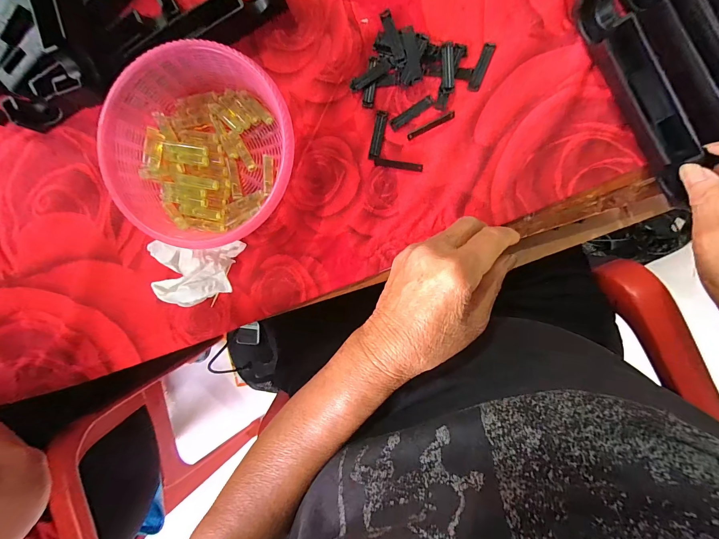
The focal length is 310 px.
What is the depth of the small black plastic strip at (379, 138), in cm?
29.9
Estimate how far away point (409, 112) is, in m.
0.293
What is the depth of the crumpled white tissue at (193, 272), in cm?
29.0
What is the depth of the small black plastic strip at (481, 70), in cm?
28.5
